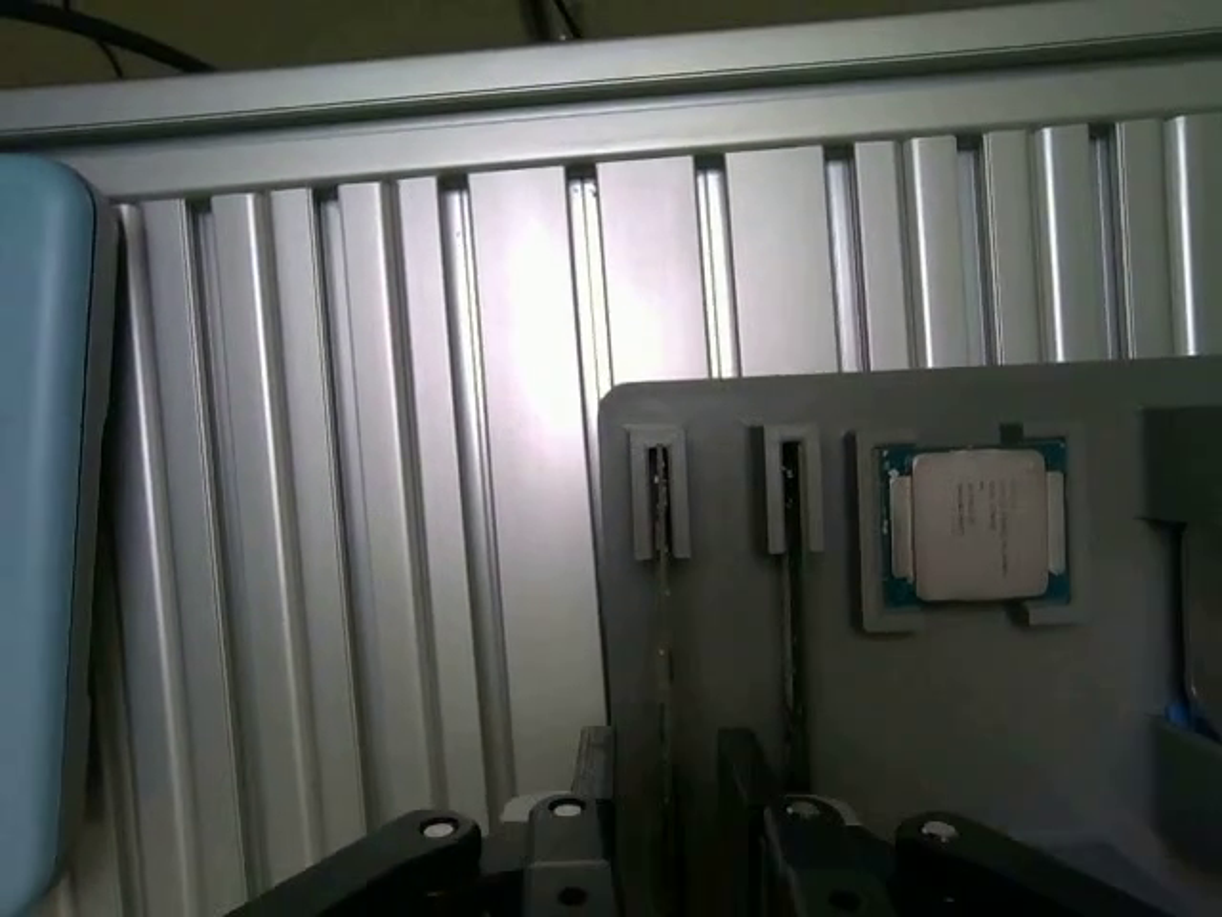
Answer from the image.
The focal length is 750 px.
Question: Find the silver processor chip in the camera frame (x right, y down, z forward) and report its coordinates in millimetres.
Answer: [103, 11, 209]

